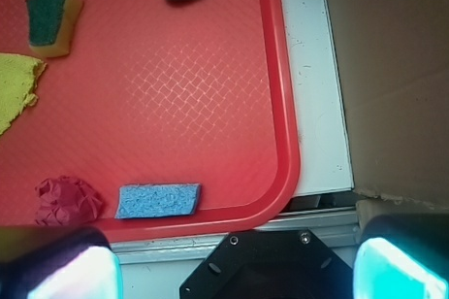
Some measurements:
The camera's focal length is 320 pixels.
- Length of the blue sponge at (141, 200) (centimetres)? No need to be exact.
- 7 centimetres
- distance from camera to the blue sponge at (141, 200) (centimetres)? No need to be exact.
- 28 centimetres
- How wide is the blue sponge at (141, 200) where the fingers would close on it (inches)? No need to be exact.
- 1 inch
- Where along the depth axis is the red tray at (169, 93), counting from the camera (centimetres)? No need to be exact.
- 30 centimetres
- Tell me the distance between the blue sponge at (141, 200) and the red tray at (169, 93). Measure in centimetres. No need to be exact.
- 10 centimetres
